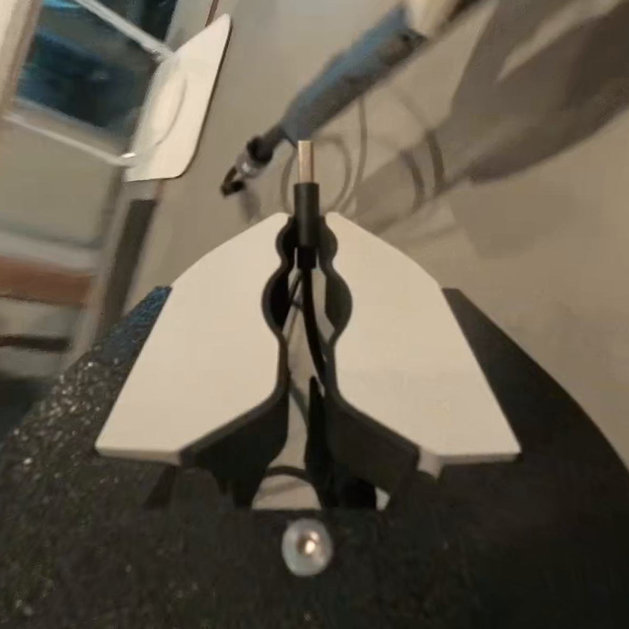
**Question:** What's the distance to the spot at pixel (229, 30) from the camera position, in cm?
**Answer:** 36.3

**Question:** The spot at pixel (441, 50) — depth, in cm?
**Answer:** 17.8

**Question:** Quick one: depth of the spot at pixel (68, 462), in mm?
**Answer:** 65

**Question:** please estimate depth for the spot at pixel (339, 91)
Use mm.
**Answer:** 129

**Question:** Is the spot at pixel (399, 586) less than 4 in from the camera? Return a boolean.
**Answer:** true

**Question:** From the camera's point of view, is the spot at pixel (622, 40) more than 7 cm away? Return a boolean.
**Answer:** true

